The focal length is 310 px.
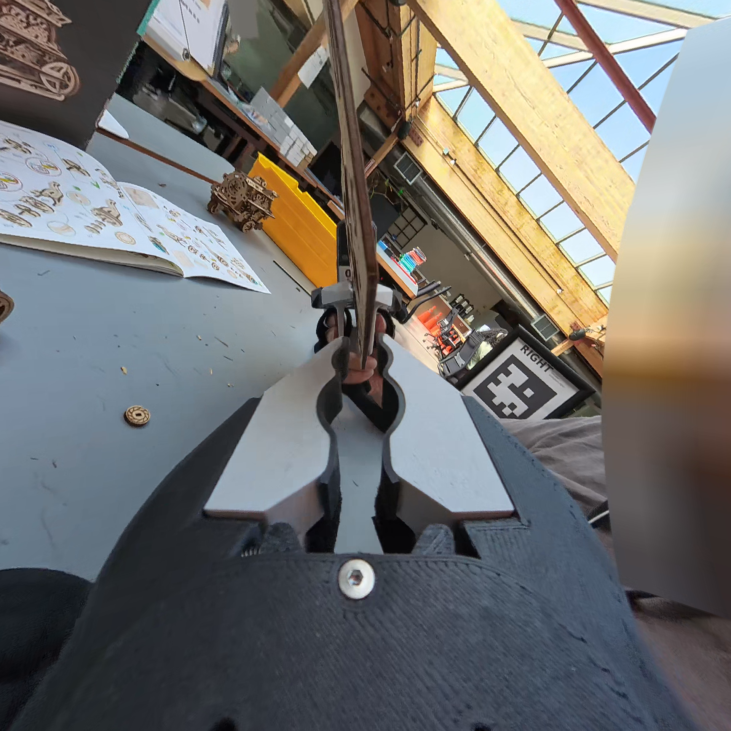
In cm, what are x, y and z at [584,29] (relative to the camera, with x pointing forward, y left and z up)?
(336.4, -239.9, 368.5)

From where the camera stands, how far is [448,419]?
0.09m

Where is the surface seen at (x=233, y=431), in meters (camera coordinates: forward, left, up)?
(0.083, 0.036, -0.018)

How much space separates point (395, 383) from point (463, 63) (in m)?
5.19

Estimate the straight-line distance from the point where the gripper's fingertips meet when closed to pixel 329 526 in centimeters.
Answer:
16.8

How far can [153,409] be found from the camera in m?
0.20

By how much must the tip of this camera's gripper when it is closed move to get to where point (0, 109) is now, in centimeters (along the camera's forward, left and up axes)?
(9.7, 29.7, 19.5)

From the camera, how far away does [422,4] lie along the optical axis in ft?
11.49

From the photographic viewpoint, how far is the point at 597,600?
0.05m

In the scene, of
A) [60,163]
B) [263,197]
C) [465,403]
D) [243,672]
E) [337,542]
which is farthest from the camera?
[263,197]

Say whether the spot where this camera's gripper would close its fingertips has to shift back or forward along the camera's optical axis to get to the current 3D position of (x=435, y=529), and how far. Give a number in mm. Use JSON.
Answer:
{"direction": "back", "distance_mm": 93}

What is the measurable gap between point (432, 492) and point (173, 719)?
0.167ft

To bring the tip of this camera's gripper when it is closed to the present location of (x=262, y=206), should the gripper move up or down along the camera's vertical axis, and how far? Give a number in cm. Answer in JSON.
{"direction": "up", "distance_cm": 26.3}

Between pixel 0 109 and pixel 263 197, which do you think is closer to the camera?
pixel 0 109

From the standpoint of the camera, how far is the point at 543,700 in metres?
0.04

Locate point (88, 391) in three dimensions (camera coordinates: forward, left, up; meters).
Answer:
(0.175, 0.158, -0.015)

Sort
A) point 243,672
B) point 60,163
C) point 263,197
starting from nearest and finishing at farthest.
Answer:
point 243,672, point 60,163, point 263,197

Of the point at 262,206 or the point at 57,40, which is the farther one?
the point at 262,206

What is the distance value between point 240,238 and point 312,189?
4.29 metres

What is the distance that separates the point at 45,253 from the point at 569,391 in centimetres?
94.9

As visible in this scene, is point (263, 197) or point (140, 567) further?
point (263, 197)

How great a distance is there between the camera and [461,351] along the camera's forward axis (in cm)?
375.4

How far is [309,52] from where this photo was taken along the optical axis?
12.462ft

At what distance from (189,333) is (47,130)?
232mm

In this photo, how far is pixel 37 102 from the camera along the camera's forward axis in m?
0.26

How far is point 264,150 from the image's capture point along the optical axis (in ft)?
9.03

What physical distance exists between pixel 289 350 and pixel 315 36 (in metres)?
5.25
